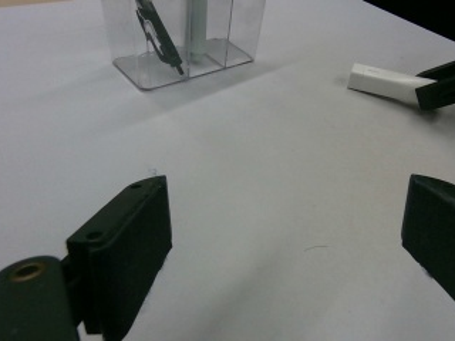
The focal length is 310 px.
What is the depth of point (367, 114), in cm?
29.2
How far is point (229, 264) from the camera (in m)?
0.16
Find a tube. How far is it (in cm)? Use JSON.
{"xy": [381, 80], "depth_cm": 30.3}
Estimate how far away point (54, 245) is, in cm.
15.2
